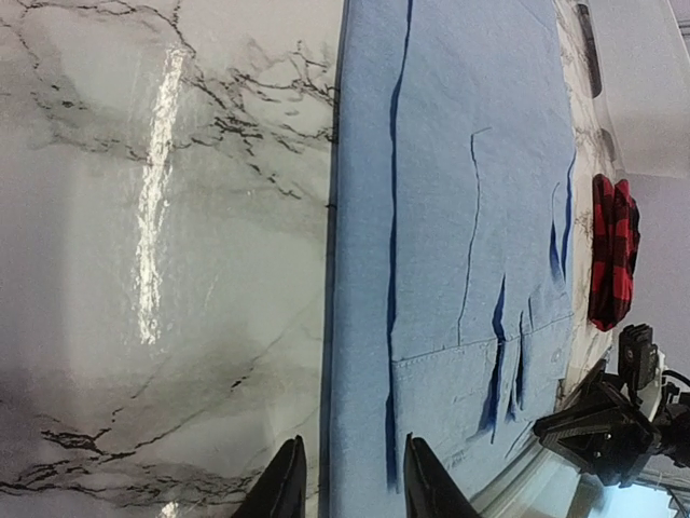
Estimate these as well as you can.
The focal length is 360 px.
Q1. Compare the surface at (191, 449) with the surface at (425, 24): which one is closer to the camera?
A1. surface at (191, 449)

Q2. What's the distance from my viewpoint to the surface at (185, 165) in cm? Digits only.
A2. 8.2

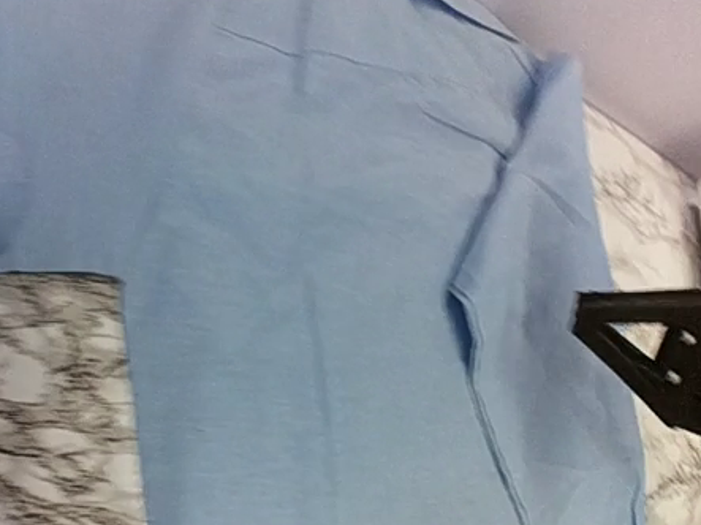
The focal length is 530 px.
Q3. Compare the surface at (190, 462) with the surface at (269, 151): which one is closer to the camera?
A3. surface at (190, 462)

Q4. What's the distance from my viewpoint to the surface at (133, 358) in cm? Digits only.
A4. 21.9

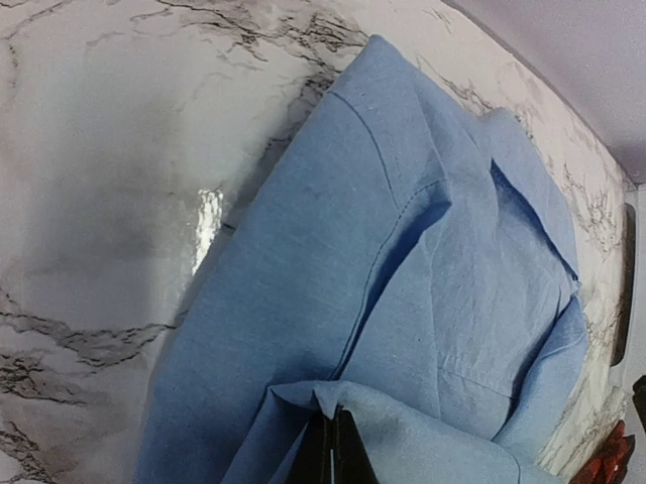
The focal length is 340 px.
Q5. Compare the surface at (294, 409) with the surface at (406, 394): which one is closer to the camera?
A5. surface at (294, 409)

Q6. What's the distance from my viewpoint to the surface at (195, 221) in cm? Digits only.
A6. 10.3

